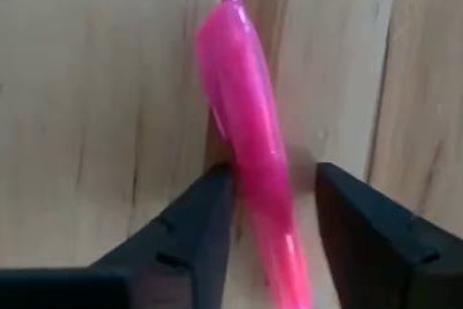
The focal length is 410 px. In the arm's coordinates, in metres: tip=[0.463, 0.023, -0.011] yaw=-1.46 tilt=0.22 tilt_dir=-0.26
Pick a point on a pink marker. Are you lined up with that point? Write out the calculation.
Pink marker: pixel (249, 146)
Where the gripper would land: (277, 178)
Offset right in the image ~ -0.010 m
Offset up in the image ~ 0.013 m
Image right, in the arm's axes = (cos(yaw), sin(yaw)) = (cos(-1.46), sin(-1.46)) = (0.111, -0.994)
Image up, in the arm's axes = (-sin(yaw), cos(yaw)) = (0.994, 0.111)
Move = offset right * image right + offset up * image up = -0.010 * (0.111, -0.994) + 0.013 * (0.994, 0.111) = (0.012, 0.011) m
Target = tip + move = (0.463, 0.023) + (0.012, 0.011) = (0.475, 0.034) m
Length of the move = sqrt(0.012**2 + 0.011**2) = 0.016 m
Lined up (within 0.02 m)? 0.016 < 0.02, so yes
